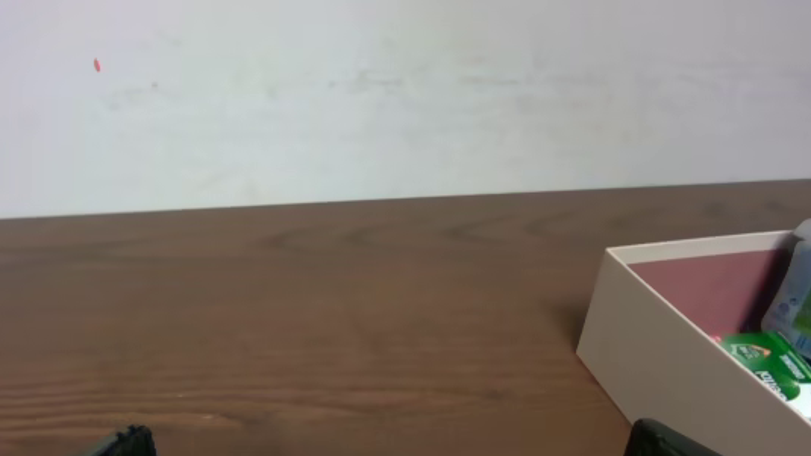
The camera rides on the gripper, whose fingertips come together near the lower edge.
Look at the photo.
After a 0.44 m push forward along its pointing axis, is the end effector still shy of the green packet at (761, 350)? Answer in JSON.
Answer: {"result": false}
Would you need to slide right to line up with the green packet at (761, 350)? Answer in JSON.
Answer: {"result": true}
